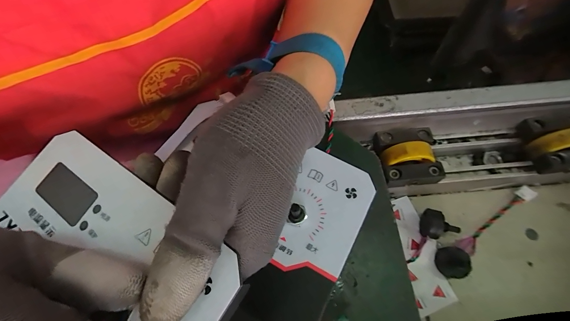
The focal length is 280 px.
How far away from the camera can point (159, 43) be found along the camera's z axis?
6.93 inches

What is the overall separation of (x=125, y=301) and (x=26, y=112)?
133 mm

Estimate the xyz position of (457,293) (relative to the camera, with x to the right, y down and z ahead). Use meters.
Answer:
(0.158, 0.122, 0.258)

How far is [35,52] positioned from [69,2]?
1.31 inches

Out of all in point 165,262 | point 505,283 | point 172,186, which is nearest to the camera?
point 165,262

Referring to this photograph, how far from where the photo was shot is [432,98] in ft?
0.833

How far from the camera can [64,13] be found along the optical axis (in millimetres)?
147

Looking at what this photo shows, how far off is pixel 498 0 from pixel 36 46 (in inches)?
49.73

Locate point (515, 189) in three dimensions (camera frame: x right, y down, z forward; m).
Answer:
(0.241, 0.030, 0.294)

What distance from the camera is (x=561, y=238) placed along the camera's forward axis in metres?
0.272

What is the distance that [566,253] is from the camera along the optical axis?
0.268 meters

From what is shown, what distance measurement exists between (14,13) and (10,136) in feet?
0.265

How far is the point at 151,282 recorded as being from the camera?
0.110 metres

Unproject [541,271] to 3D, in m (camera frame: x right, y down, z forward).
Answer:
(0.241, 0.104, 0.264)

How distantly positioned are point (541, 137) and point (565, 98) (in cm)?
3.9

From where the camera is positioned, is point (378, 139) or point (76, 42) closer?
point (76, 42)

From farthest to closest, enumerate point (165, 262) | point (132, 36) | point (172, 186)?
point (132, 36)
point (172, 186)
point (165, 262)

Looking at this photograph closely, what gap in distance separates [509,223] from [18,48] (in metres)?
0.408

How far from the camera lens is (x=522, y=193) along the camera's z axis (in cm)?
28.3

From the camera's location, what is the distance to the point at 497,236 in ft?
0.907

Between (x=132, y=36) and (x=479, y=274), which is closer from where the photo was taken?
(x=132, y=36)

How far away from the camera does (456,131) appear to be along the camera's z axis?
0.282m

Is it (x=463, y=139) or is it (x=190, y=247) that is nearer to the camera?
(x=190, y=247)
